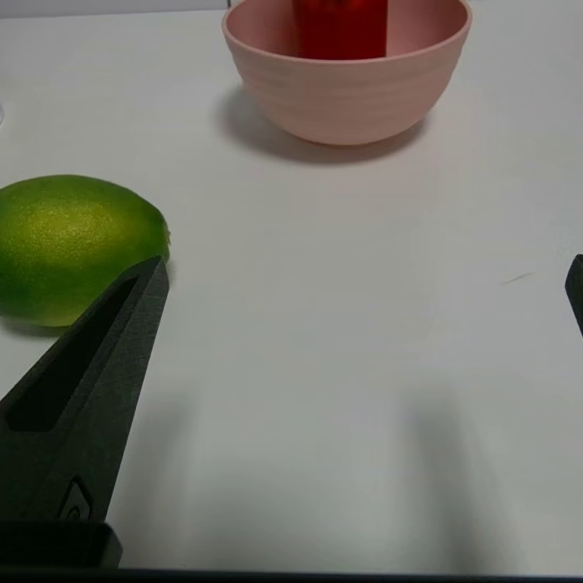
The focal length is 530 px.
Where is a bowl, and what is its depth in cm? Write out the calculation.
Position in the image: (338, 102)
Edges: (239, 72), (452, 72)
Size in pixels = 452 − 239 = 213 px
True size ≈ 12.2 cm
Depth = focal length × true size ÷ size in pixels = 530 × 12.2 ÷ 213 = 30.4 cm
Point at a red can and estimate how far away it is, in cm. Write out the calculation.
Position in the image: (342, 25)
Edges: (298, 29), (387, 29)
Size in pixels = 387 − 298 = 89 px
True size ≈ 5.5 cm
Depth = focal length × true size ÷ size in pixels = 530 × 5.5 ÷ 89 = 32.8 cm
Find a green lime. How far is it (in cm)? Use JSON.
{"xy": [61, 229], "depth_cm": 21.1}
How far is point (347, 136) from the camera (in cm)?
31.1
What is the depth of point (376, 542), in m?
0.175
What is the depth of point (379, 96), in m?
0.285
